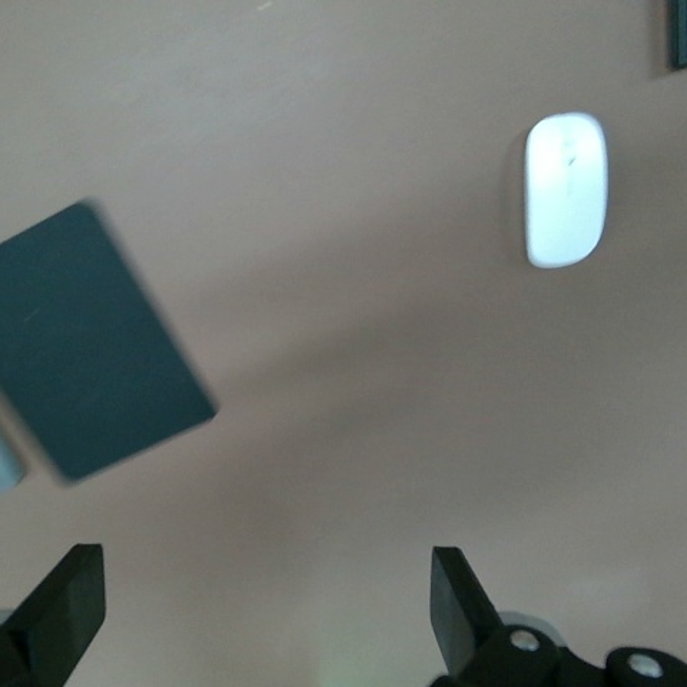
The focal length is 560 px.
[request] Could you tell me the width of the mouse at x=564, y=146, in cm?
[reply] ~6.0 centimeters
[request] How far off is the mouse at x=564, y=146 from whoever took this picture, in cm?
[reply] ~41.1 centimeters
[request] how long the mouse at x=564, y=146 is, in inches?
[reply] ~4.6 inches
